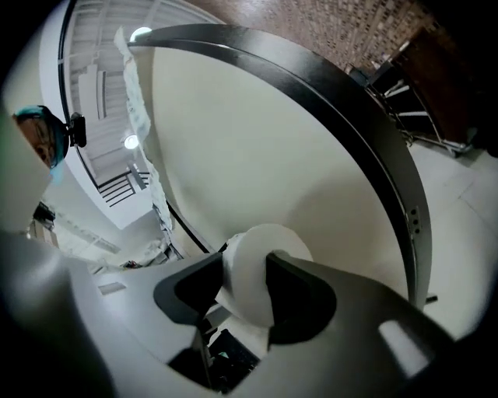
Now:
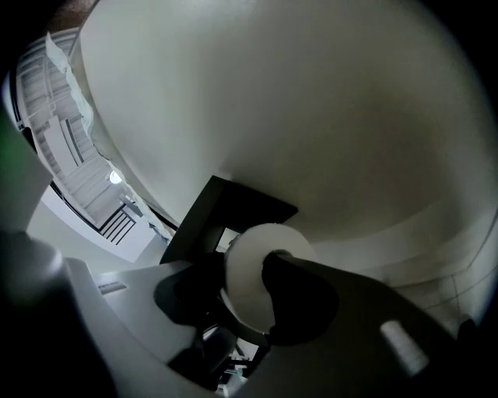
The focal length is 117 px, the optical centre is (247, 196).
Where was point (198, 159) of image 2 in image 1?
[237, 225]
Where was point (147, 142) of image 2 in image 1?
[205, 193]
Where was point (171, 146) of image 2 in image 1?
[224, 210]
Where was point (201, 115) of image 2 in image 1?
[251, 221]
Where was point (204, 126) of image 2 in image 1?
[249, 223]
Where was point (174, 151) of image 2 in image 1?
[225, 212]
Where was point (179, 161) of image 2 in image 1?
[224, 216]
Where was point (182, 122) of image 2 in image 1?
[239, 214]
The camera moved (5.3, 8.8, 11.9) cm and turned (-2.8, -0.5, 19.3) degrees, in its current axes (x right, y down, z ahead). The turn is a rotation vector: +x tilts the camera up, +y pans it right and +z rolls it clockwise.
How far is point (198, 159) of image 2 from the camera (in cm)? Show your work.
In image 1: (237, 225)
Lens distortion: small
With the camera's turn undone = (237, 225) rotated by (2.8, 0.5, -19.3) degrees = (247, 221)
Shift in y = 221 − 159 = 62 px
Pixels from centre = 221 − 196 = 25 px
Depth = (focal length × move down − pixels from centre × move ahead) ÷ shift = (117 × 8.8 − 25 × 11.9) ÷ 62 = (1029.6 − 297.5) ÷ 62 = 732.1 ÷ 62 = 11.8 cm
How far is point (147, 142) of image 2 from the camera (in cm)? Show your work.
In image 1: (205, 193)
Lens distortion: too large to triangulate
Estimated depth ≈ 12.9 cm
